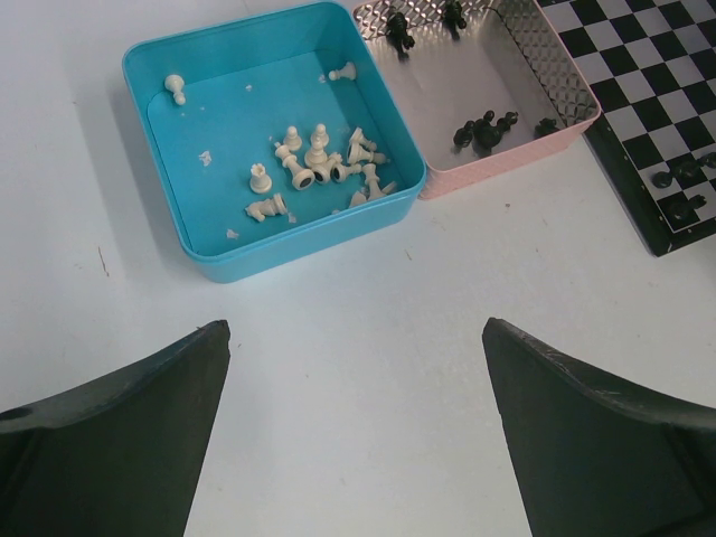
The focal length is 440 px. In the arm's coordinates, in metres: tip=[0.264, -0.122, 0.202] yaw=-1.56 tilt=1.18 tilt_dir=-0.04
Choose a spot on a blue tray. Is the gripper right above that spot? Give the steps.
Blue tray: pixel (254, 73)
Where the gripper would land: (332, 368)
Error right in the picture: about -0.073 m
Error up in the picture: about 0.259 m
Picture right, in the arm's axes = (cos(yaw), sin(yaw)) = (cos(-1.56), sin(-1.56)) = (0.011, -1.000)
Picture up, in the arm's axes = (-sin(yaw), cos(yaw)) = (1.000, 0.011)
Move = error right * picture right + error up * picture up = -0.073 * (0.011, -1.000) + 0.259 * (1.000, 0.011) = (0.258, 0.076) m
Target = tip + move = (0.264, -0.122) + (0.258, 0.076) = (0.522, -0.046) m
Distance to move = sqrt(0.258^2 + 0.076^2) = 0.269 m
Lined up (within 0.02 m)? 0.269 >= 0.02, so no
